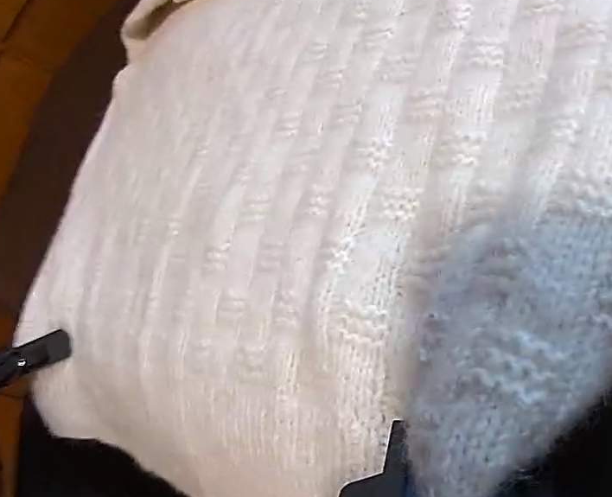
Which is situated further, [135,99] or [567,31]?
[135,99]

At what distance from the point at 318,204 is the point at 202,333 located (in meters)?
0.075

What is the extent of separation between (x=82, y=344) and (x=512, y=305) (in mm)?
297

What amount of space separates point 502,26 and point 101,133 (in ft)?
1.290

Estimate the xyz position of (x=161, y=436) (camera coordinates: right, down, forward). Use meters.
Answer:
(-0.073, 0.086, 0.237)

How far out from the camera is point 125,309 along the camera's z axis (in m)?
0.286

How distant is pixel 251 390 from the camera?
7.39 inches

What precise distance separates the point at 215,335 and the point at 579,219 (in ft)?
0.488

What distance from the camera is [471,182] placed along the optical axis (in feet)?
0.491

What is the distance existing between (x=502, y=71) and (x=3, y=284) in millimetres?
930

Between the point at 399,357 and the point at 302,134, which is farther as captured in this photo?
the point at 302,134

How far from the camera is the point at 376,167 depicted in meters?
0.182

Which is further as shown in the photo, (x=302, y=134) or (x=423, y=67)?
(x=302, y=134)

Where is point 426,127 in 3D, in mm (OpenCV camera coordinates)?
(39, -41, 172)

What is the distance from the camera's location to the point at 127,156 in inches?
14.89

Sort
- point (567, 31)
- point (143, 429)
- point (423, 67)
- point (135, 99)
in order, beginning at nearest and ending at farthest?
1. point (567, 31)
2. point (423, 67)
3. point (143, 429)
4. point (135, 99)

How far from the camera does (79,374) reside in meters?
0.327

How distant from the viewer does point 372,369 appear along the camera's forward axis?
5.97 inches

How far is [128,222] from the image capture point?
0.328 meters

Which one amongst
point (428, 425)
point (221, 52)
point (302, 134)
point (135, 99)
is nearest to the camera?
point (428, 425)

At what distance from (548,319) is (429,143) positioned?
0.085 metres

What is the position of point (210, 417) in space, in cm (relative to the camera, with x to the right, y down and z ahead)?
(-4.0, 6.5, 20.3)

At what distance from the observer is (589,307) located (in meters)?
0.100
